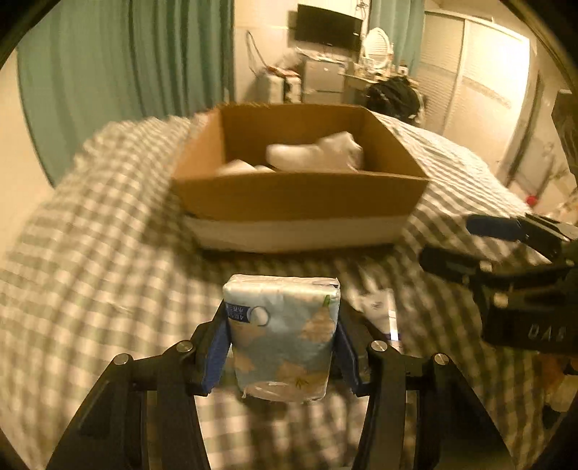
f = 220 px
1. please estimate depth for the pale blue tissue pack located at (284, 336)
About 9.4 centimetres
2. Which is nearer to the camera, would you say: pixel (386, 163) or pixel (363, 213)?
Pixel (363, 213)
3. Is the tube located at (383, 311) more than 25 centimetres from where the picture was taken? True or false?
False
